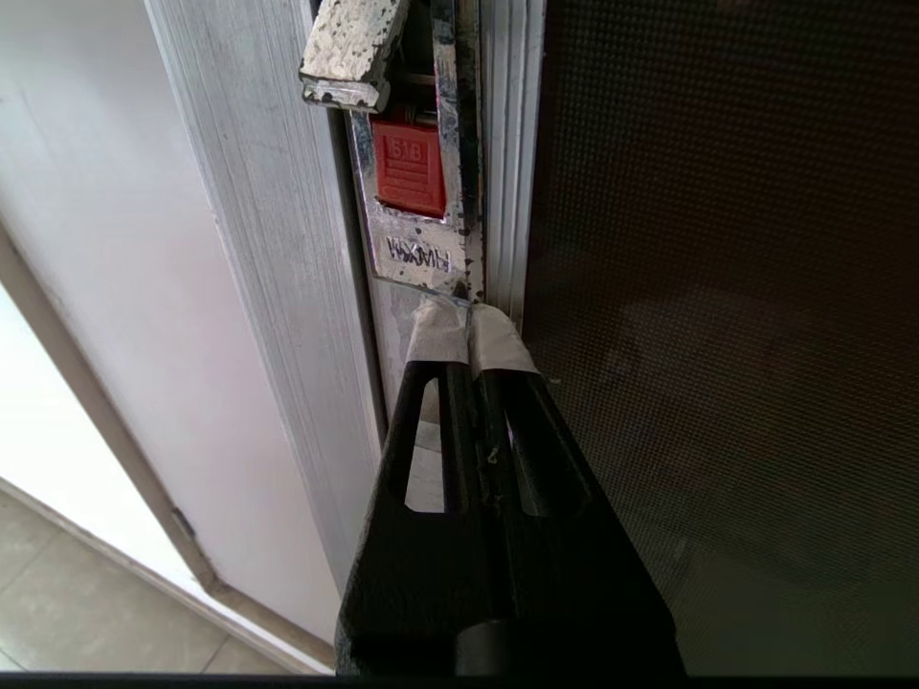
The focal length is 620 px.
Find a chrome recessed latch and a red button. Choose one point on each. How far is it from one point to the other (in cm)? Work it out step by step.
Chrome recessed latch: at (374, 44), depth ≈ 9.2 cm
Red button: at (404, 142), depth ≈ 10.0 cm
Difference across the image ≈ 1.3 cm
Depth difference = 10.0 - 9.2 = 0.8 cm
Distance = √(difference across the image² + depth difference²) = √(1.3² + 0.8²) = 1.5 cm
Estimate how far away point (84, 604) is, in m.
1.520
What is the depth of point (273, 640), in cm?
127.8
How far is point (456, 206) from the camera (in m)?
0.107
